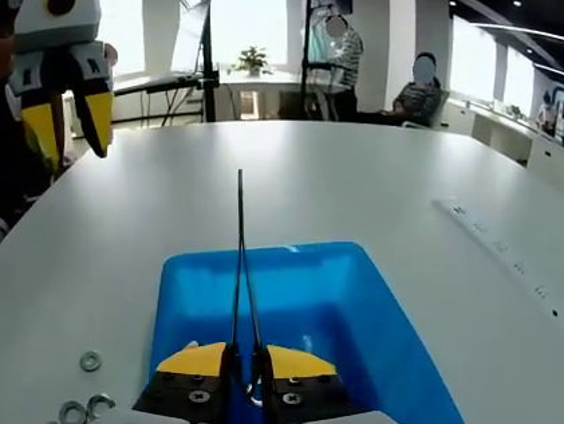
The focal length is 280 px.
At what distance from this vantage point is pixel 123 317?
0.169m

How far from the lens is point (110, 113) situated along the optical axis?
14.6 cm

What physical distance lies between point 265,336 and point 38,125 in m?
0.193

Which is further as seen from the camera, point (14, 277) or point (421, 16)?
point (421, 16)

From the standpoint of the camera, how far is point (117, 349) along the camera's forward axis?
0.475 ft

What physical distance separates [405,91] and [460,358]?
2.334 metres

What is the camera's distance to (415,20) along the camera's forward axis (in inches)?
116.29

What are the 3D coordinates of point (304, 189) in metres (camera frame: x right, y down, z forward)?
(0.029, -0.028, 0.362)

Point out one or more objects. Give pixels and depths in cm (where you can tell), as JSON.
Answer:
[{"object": "washers", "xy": [74, 405], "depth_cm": 10.1}, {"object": "tweezers", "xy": [240, 254]}, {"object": "container", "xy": [354, 320], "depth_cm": 16.9}]

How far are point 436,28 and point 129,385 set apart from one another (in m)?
4.638

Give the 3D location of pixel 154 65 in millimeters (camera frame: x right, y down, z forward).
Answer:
(-1781, -2160, 3418)

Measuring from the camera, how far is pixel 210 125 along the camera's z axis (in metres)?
0.661

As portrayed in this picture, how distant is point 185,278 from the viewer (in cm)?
15.4

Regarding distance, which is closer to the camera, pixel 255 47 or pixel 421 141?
pixel 421 141

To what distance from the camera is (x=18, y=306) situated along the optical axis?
14.9cm

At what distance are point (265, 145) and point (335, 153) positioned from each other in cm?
13.0

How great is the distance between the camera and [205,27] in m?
0.658

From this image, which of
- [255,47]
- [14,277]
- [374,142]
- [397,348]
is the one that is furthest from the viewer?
[255,47]
